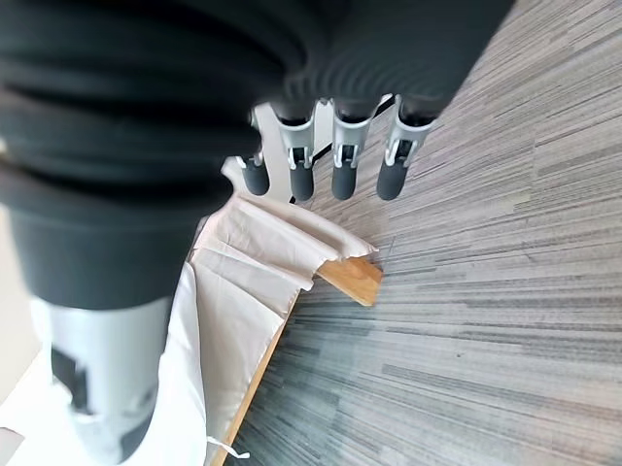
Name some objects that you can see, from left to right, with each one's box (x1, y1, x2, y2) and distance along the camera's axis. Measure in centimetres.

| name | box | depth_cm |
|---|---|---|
| beige fabric cloth | [190, 194, 375, 439] | 76.6 |
| wooden frame | [210, 257, 382, 466] | 93.6 |

